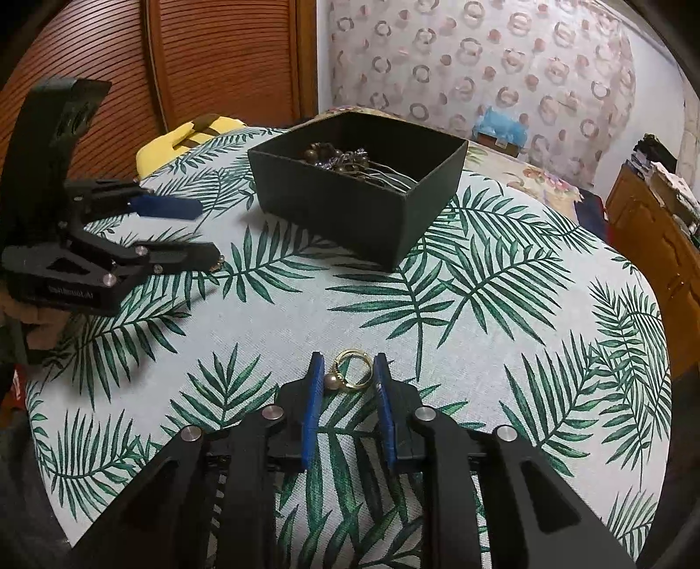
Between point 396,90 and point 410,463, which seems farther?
point 396,90

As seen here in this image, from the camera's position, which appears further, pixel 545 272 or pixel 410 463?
pixel 545 272

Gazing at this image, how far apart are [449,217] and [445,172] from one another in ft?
0.17

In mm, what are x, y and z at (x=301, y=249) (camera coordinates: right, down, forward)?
(-32, -32, 182)

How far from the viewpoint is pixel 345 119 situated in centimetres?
22.7

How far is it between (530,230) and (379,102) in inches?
82.75

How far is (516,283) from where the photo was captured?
0.16 m

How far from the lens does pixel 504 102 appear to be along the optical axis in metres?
1.27

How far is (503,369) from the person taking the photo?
0.13 metres

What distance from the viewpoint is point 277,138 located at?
0.18 m

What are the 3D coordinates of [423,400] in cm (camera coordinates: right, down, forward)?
(3.6, 5.0, 11.9)

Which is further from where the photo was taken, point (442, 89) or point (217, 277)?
point (442, 89)

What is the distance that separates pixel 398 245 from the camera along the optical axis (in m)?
0.15

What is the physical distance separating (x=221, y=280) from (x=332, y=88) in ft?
7.76

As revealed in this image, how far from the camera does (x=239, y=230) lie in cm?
19.7

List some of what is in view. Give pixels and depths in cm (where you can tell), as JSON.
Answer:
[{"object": "shiny gold metal ring", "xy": [352, 372]}, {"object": "matt black box", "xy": [350, 206], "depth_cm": 14.9}]

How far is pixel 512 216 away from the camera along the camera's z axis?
21.0 centimetres

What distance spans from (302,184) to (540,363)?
0.600ft
